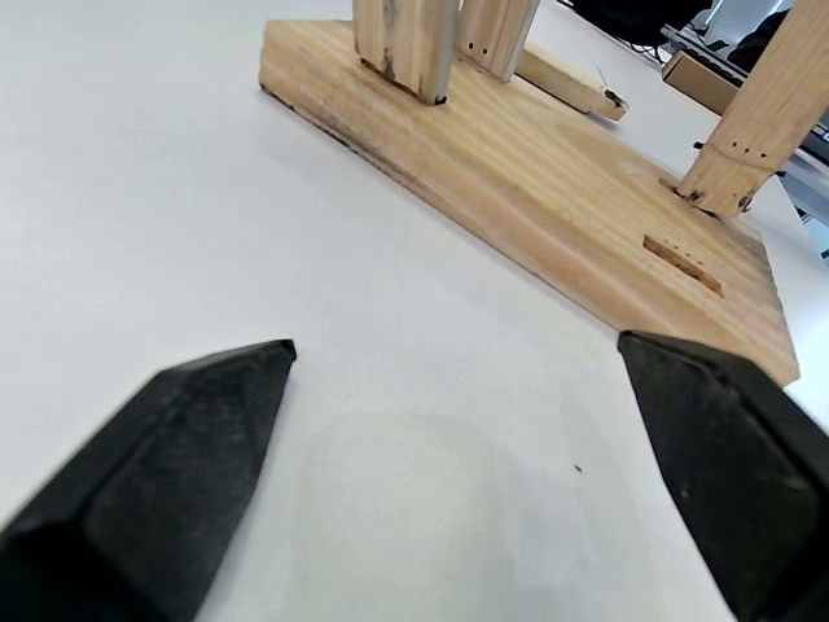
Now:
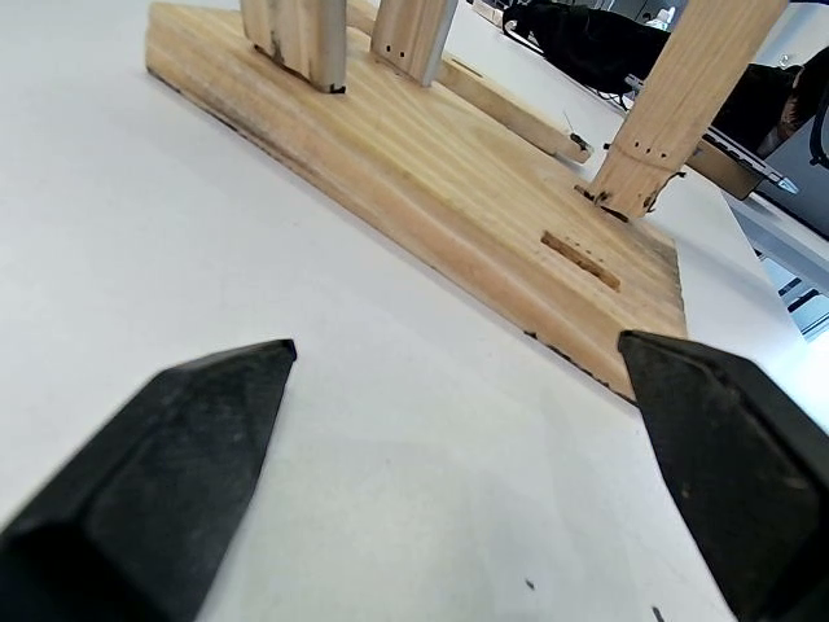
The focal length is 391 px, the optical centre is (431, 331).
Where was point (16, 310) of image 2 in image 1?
[152, 261]
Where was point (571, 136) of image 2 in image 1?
[606, 93]
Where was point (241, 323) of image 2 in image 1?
[323, 273]
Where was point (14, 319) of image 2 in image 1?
[153, 268]
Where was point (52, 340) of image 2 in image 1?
[184, 284]
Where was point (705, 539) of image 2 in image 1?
on the gripper
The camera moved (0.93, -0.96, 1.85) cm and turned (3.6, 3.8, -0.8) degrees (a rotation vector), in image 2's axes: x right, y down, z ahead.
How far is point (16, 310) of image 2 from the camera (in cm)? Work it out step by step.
Match in image 1: (152, 261)
Lens distortion: small
Without the rotation = (152, 261) rotated by (-3.6, -3.8, 0.8) degrees = (115, 279)
Parallax in x = 115 - 16 = 99 px
Pixels from centre = 115 - 431 = -316 px
Depth = (focal length × move right - pixels from centre × move ahead) / parallax = (391 × 0.93 - (-316) × 1.85) / 99 = (363.63 - (-584.6)) / 99 = 948.23 / 99 = 9.6 cm
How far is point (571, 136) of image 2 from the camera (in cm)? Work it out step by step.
Match in image 1: (606, 93)
Lens distortion: small
Without the rotation = (606, 93) rotated by (-3.6, -3.8, 0.8) degrees = (573, 133)
Parallax in y = 133 - 136 = -3 px, too small to triangulate
Depth ≈ 33.0 cm
